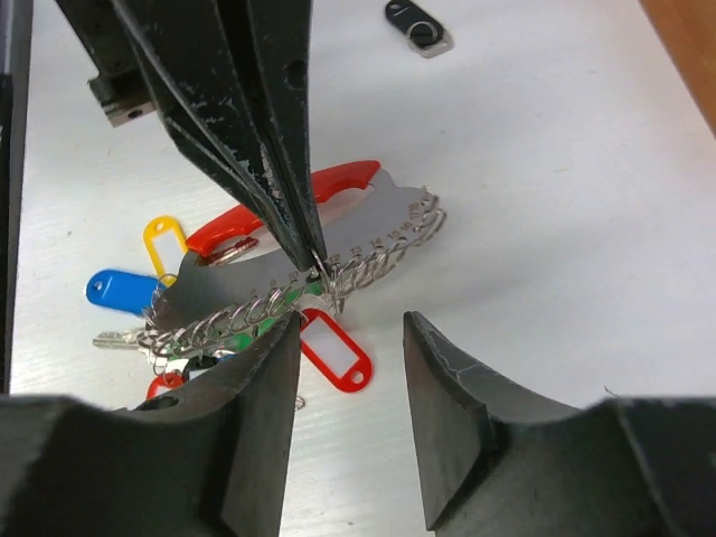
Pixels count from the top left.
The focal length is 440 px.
[request] When packing items in order from the camera's right side to its left side, would the gripper be packed before the yellow tag seen at (162, 224)?
(a) no
(b) yes
[reply] b
[request] Which side of the yellow tag seen at (162, 224) is its far side from the gripper, left or right, as the camera sees it?
(a) right
(b) left
[reply] b
